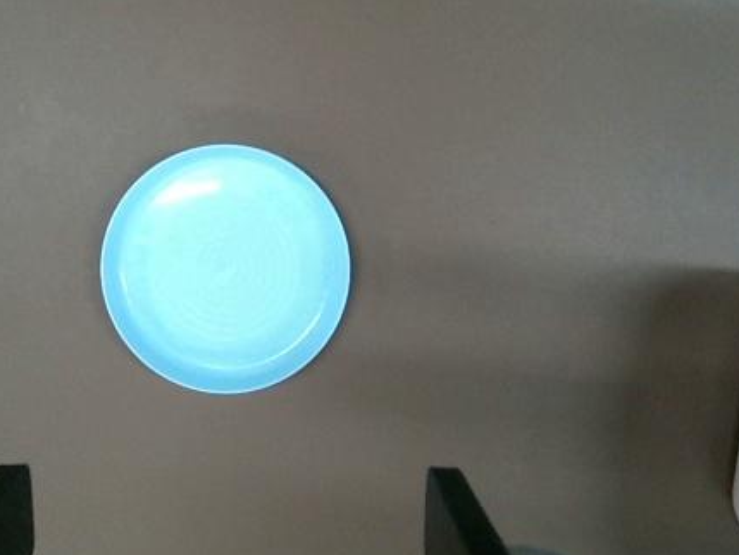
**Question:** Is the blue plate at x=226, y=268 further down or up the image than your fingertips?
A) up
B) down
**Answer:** A)

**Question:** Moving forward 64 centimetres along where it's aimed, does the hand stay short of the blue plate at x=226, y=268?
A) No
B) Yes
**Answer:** A)

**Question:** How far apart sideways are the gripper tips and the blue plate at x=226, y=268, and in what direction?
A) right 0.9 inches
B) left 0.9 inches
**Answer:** B)

